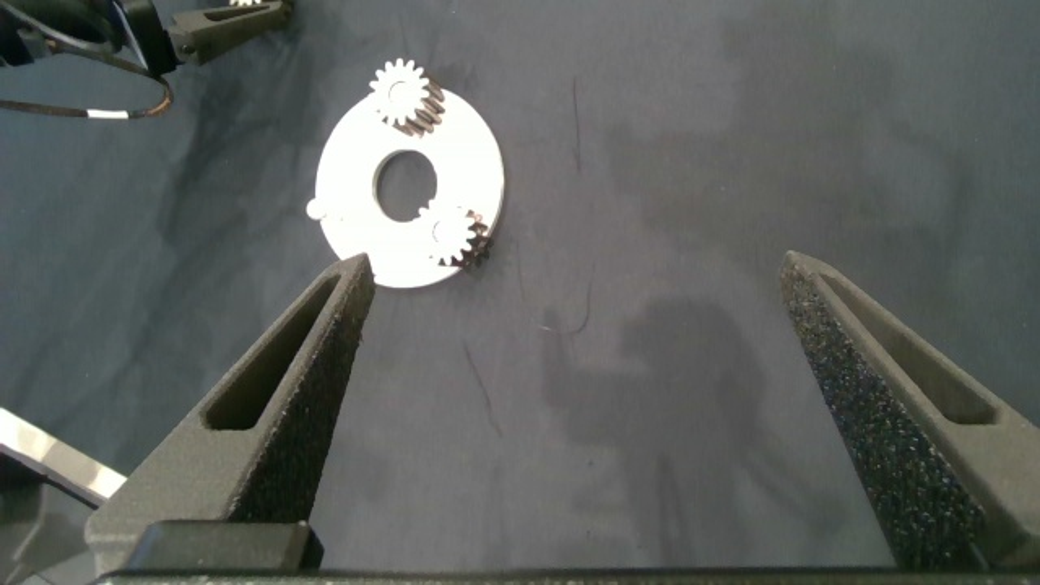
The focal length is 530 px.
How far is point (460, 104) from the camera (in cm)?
34.8
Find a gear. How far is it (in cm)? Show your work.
Pixel: (407, 91)
Endpoints: (387, 122), (426, 76)
Span in pixels = √((426 − 387)² + (122 − 76)²) = 60 px
Physical span ≈ 3.7 cm
Depth = focal length × physical span ÷ span in pixels = 530 × 3.7 ÷ 60 = 32.7 cm
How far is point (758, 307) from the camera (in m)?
0.306
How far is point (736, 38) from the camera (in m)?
0.309
